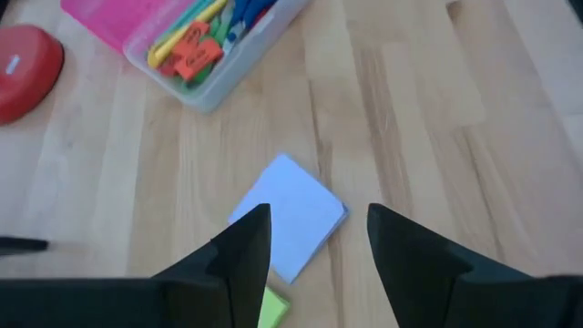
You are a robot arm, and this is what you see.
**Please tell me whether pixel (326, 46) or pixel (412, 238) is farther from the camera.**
pixel (326, 46)

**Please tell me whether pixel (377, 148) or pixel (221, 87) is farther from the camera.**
pixel (221, 87)

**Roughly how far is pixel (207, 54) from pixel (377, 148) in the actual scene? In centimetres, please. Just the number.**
19.5

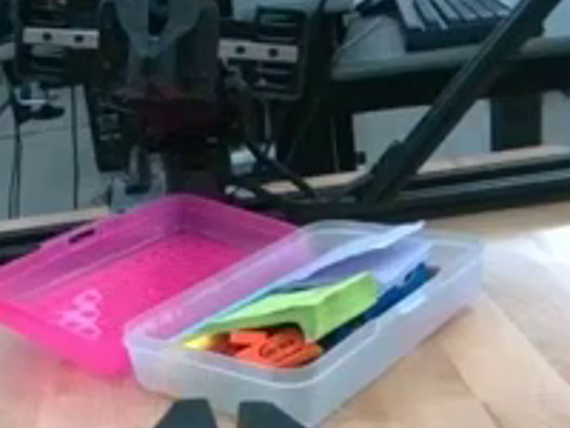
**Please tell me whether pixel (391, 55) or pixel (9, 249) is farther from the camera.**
pixel (391, 55)

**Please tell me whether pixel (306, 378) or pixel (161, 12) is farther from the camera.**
pixel (161, 12)

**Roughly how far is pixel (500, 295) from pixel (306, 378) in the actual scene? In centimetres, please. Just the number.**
19.9

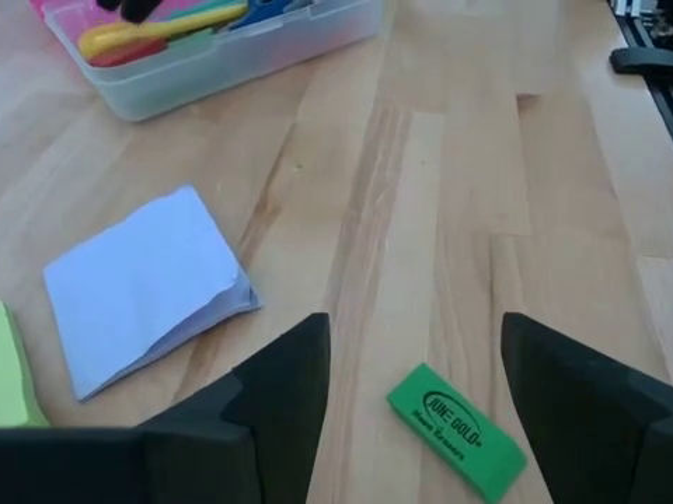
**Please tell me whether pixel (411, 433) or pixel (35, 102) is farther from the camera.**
pixel (35, 102)

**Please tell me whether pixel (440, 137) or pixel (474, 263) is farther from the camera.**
pixel (440, 137)

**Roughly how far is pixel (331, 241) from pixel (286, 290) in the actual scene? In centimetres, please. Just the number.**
3.4

